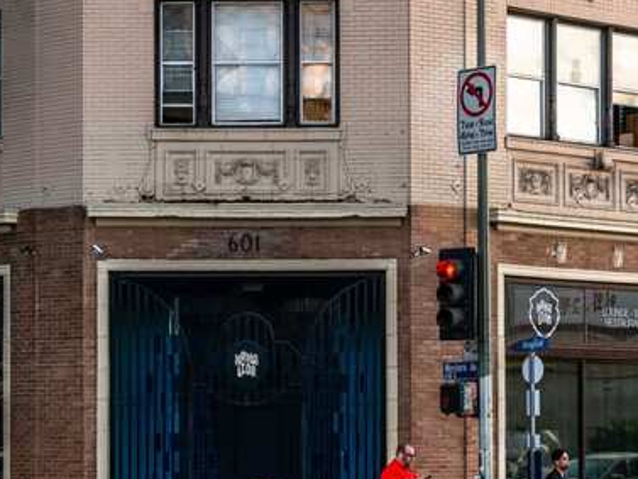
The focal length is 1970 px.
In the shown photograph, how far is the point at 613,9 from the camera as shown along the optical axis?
2985 centimetres

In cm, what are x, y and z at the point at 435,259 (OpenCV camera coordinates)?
(162, 28, 2741)

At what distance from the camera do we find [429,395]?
27.2 m

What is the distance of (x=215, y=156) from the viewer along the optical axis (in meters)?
27.4

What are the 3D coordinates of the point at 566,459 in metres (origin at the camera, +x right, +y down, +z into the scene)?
(3.04, 2.71, 24.26)

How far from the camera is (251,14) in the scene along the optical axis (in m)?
27.8

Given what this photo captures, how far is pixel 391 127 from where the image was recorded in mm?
27369

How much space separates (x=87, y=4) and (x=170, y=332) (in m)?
4.72

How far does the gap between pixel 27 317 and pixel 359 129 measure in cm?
538

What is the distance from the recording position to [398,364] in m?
27.1

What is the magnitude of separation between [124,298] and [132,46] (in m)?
3.52

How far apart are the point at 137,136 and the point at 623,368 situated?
8.26 metres

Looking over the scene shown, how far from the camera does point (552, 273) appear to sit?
28.7m

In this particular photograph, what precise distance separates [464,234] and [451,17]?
3.06 m

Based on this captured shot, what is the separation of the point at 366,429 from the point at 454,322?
10.5ft

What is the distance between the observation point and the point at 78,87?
89.7 ft

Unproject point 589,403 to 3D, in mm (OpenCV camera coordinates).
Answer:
(4029, 2444, 29343)

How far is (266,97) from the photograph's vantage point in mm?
27731
